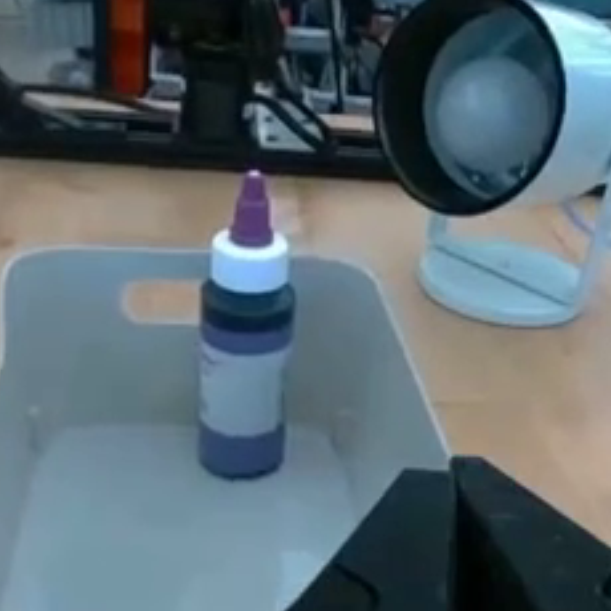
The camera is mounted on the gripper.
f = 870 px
Would a person facing the camera see the purple bottle @ (245, 288) to the left of the lamp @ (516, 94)? -> no
If the image is split into two equal columns numbered 0 and 1 from the left, which holds the lamp, column 1 or column 0? -> column 1
